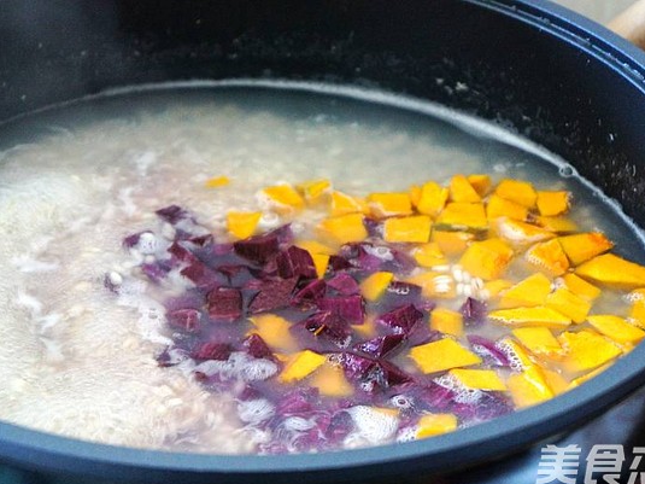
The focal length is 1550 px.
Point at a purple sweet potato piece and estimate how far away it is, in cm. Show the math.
Location: (482, 408)
Edge pixels: (452, 412), (510, 403)
Apparent size = √((510 - 452)² + (412 - 403)²) = 59 px
True size ≈ 1.6 cm
Distance = focal length · true size / apparent size = 1550 · 1.6 / 59 = 42.0 cm
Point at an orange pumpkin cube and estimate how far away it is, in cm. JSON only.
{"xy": [616, 272], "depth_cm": 46.9}
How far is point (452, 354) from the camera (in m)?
0.433
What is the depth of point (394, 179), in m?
0.520
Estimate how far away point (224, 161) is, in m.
0.529
